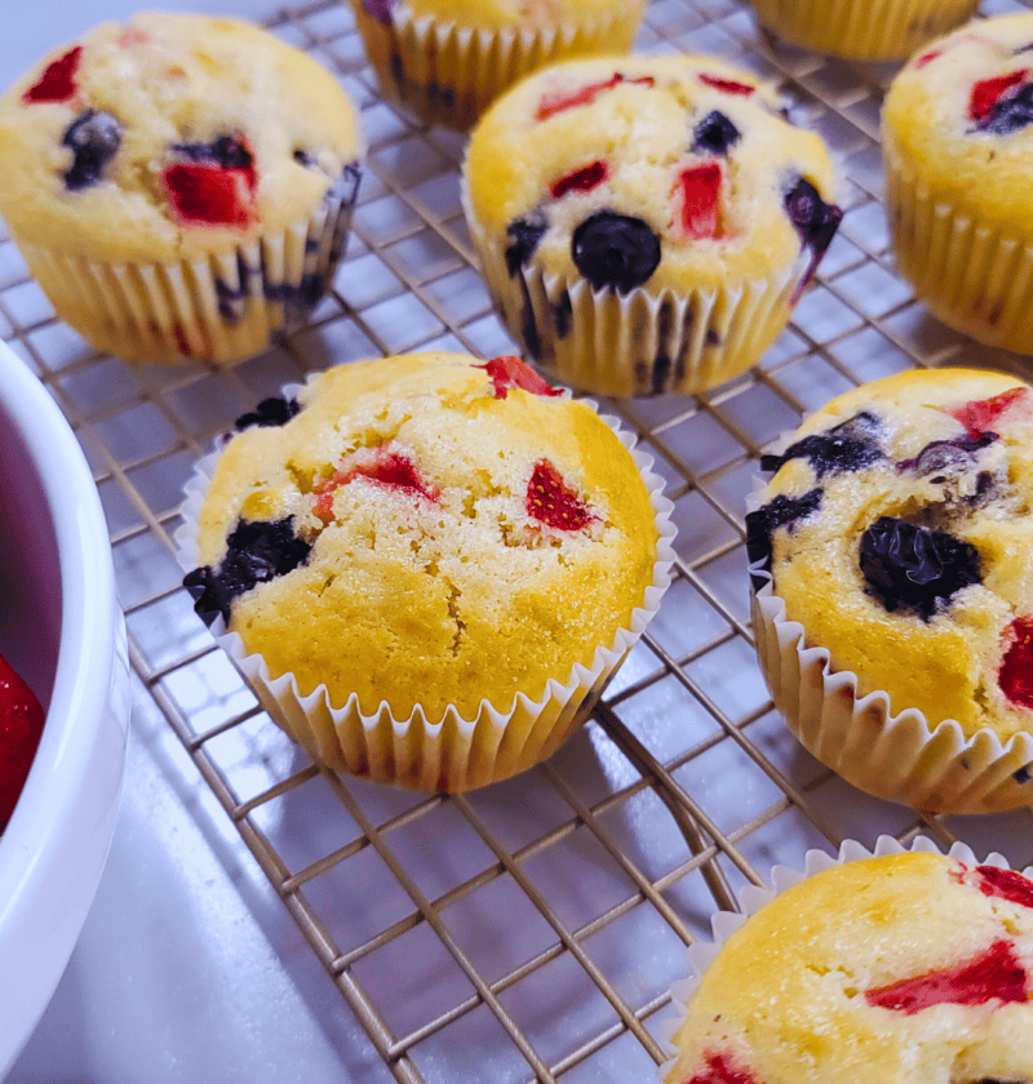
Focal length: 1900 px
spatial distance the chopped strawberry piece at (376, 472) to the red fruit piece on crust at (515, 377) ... 28 millimeters.
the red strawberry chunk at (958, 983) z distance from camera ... 229 millimeters.
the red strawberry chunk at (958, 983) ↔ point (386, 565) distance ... 94 millimeters.
